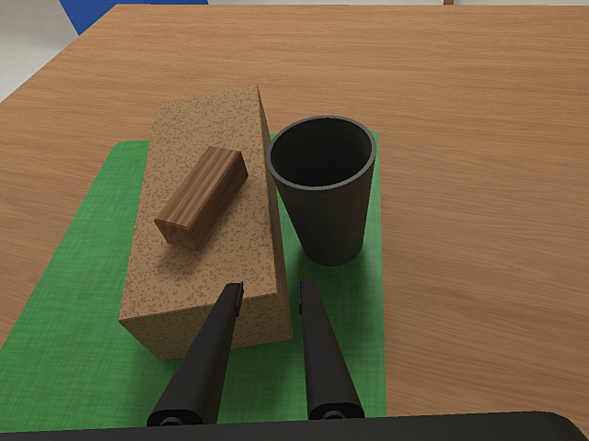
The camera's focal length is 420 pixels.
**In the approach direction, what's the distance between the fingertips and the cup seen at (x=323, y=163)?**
Roughly 18.2 cm ahead of the tips.

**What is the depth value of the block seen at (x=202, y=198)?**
Its depth is about 28.8 cm.

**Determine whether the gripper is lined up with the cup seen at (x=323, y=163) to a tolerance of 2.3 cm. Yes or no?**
no

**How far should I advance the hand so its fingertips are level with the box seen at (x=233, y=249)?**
Roughly 11.8 cm ahead of the tips.

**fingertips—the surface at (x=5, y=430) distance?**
Approximately 27.3 cm.

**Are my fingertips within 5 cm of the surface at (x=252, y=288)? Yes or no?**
no

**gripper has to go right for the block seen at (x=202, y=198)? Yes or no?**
no

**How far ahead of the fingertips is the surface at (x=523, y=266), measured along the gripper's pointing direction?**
Estimated 14.3 cm.

